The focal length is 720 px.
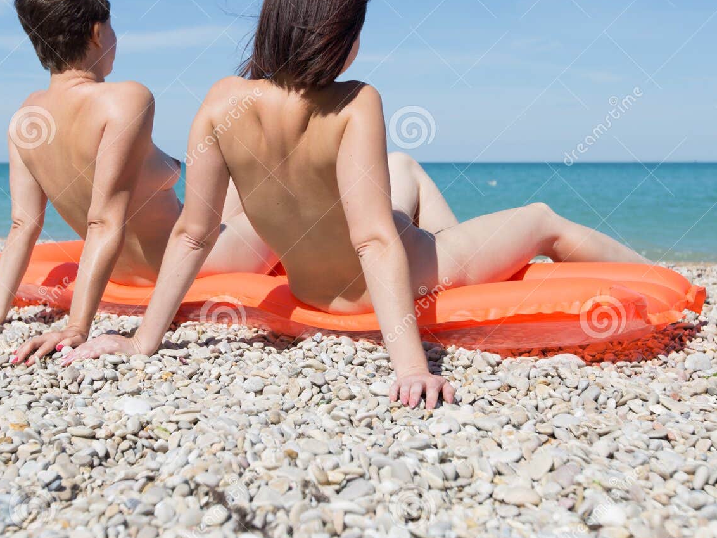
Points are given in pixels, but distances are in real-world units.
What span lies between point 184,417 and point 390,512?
3.02 ft

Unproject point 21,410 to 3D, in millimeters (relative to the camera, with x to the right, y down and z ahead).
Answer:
(-1335, 561, 2808)

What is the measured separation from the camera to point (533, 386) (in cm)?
320

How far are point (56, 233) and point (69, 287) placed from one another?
1197 centimetres

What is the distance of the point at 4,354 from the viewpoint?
353 centimetres

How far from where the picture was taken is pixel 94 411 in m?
2.78

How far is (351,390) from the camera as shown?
10.1ft

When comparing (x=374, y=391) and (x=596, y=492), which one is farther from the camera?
(x=374, y=391)

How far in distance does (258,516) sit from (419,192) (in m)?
2.91

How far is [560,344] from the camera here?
3.71 metres

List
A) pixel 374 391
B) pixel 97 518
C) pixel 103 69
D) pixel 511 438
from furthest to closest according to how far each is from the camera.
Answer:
pixel 103 69, pixel 374 391, pixel 511 438, pixel 97 518

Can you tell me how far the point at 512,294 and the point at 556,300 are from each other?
8.3 inches

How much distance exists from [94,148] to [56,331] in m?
0.96

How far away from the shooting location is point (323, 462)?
2.33 metres

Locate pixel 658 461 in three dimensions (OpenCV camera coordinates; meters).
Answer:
(1.00, 0.64, 2.49)

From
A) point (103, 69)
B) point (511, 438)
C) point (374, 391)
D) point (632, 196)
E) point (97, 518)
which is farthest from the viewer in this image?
point (632, 196)

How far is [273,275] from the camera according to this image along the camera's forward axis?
4736 mm

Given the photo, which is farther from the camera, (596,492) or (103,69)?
(103,69)

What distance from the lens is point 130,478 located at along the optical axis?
7.52ft

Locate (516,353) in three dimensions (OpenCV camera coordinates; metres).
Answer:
(0.81, 0.43, 3.77)

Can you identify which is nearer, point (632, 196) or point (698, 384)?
point (698, 384)

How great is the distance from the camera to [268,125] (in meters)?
3.04

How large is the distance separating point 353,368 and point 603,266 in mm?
1799
